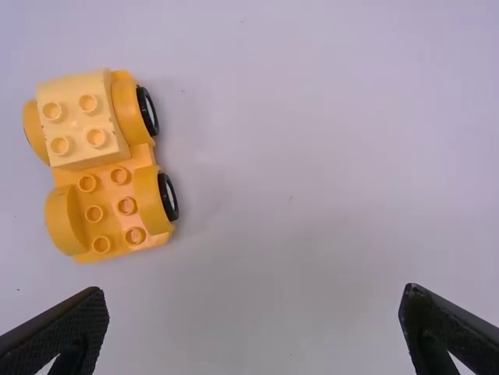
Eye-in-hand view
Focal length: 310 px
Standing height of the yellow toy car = 4.1 cm
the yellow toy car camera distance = 15.5 cm
